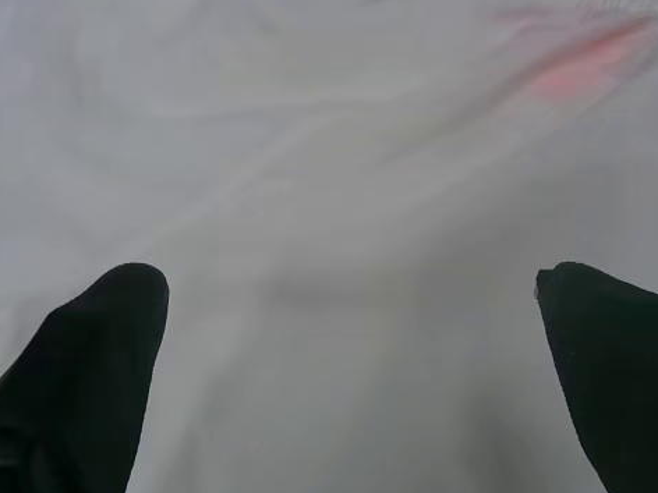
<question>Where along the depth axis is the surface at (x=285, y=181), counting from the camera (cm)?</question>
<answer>20.2 centimeters</answer>
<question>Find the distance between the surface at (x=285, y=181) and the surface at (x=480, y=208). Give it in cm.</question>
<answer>6.9 centimeters</answer>
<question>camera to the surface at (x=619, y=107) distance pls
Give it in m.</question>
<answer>0.200 meters</answer>
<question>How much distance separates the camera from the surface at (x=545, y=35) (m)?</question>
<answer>0.226 meters</answer>
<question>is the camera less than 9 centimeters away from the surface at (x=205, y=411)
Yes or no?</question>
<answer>no</answer>
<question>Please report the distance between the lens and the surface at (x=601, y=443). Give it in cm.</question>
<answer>8.1 centimeters</answer>
